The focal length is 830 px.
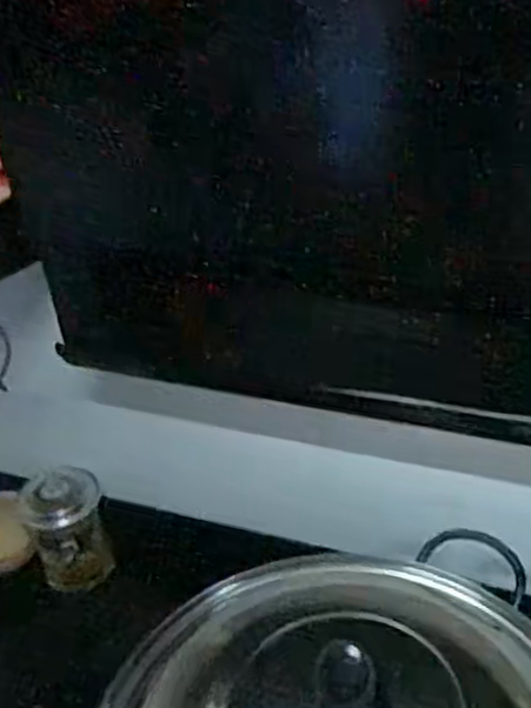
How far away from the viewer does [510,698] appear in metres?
0.582

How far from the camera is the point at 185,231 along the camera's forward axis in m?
0.757

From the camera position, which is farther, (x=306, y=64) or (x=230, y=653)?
(x=306, y=64)

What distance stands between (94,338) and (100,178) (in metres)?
0.146

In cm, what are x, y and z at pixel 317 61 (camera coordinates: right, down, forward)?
(4.4, -24.8, 71.3)

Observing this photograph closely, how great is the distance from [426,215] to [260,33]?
0.694 feet

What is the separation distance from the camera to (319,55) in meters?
0.710

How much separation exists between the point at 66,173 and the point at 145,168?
0.067 meters

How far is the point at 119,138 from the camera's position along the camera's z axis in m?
0.711

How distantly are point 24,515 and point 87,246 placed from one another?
13.79 inches

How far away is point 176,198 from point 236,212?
0.180ft

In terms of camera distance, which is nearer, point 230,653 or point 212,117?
point 230,653

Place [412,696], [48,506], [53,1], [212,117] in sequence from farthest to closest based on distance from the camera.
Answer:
[48,506] > [212,117] > [53,1] > [412,696]

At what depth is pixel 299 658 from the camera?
1.985 ft

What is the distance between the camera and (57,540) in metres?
0.901

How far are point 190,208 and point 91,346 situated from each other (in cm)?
15.6

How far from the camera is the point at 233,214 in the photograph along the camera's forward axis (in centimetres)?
75.7

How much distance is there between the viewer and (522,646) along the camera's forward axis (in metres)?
0.620

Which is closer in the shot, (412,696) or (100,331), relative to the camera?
(412,696)

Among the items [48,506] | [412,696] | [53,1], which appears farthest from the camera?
[48,506]

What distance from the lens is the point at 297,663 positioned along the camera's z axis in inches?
23.73

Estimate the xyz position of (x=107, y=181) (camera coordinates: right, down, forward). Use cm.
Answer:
(-13.6, -14.8, 72.5)

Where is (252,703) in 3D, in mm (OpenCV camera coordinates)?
(-9, 251, 587)
